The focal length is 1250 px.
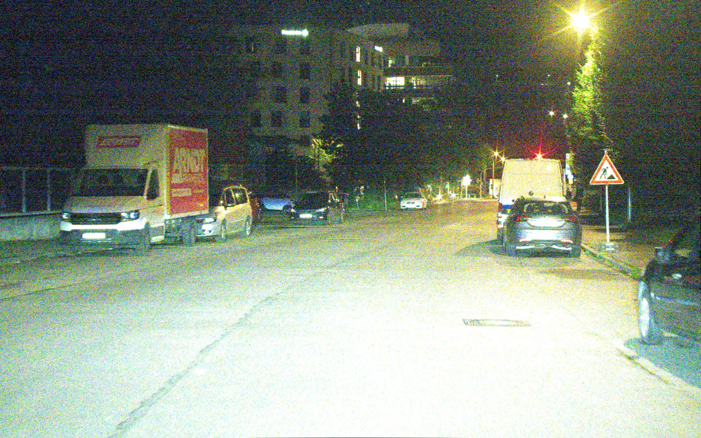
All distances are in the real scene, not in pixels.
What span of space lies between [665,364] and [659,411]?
2.83 m

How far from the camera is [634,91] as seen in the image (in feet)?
128

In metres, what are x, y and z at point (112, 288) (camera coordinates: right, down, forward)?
(-3.69, 1.15, 19.61)

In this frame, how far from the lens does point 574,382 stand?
10468mm

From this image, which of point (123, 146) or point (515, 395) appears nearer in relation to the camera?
point (515, 395)

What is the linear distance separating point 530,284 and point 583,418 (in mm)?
12537

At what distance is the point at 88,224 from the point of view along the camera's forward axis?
2909cm

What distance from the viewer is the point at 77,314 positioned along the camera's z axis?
15.7 meters

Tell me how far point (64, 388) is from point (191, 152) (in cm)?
2300

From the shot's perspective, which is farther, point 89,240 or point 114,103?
point 114,103

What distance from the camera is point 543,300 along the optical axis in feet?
59.2

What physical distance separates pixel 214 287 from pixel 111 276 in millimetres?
3560

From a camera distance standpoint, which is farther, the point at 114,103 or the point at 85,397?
the point at 114,103

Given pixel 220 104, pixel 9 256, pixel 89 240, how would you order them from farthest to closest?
pixel 220 104 → pixel 89 240 → pixel 9 256

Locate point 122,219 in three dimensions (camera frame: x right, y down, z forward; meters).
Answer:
(-5.26, 0.12, 29.18)

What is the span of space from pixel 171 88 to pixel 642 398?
31642 millimetres

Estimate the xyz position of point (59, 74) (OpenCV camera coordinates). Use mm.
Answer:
(-9641, -4646, 41765)

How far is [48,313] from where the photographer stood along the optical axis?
52.1 feet

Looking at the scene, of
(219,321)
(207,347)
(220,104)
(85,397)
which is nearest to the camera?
(85,397)

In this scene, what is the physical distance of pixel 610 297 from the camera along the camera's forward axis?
18874 mm

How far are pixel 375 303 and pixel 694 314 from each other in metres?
6.21

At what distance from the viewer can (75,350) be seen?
12.3m

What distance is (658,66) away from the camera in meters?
38.6
